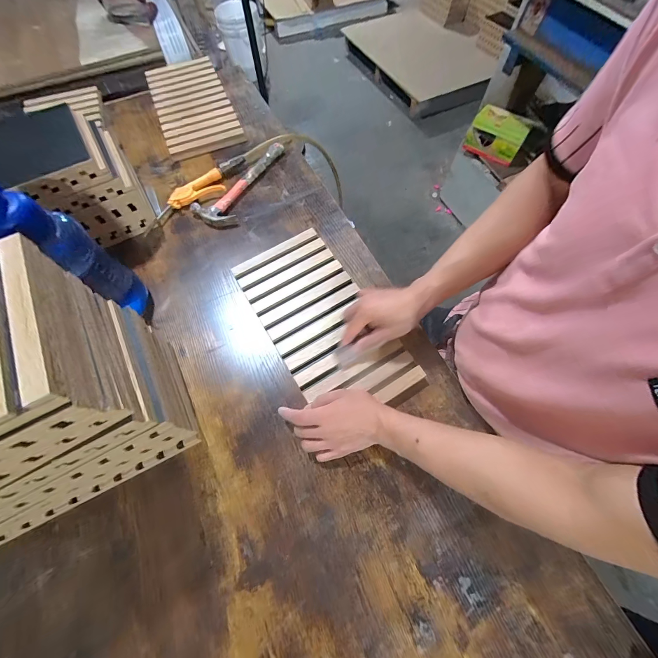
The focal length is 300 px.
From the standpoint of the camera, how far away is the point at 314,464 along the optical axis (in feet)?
1.507

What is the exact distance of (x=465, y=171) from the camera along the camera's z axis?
1644 millimetres

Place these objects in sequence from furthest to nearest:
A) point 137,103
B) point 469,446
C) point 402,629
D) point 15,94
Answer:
point 15,94, point 137,103, point 402,629, point 469,446

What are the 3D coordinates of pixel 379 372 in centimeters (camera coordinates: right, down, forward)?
(8.3, 7.1, 49.6)

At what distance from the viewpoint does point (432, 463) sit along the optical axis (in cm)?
35.8

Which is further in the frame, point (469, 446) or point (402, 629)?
point (402, 629)

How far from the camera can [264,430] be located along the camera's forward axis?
0.481 metres

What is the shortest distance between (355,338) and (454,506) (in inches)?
11.06

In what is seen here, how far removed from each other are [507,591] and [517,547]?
0.180ft

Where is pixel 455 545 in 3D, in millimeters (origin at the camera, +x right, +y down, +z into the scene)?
(173, 297, 417)

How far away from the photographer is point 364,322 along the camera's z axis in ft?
1.535

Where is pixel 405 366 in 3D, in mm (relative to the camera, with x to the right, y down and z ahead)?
(125, 61, 498)

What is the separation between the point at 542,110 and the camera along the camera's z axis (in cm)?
163.8

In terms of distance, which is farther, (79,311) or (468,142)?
(468,142)

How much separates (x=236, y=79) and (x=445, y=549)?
1.174 metres

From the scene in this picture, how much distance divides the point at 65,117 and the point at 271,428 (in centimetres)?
67.0

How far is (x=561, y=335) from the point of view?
26.6 cm

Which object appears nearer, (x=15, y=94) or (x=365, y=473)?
(x=365, y=473)

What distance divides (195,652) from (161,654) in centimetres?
4.2

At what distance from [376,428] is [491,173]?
1.602 metres

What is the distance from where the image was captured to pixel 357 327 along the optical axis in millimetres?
477

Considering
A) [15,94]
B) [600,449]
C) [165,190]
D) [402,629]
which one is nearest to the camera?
[600,449]

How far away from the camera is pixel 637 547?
21.5 centimetres
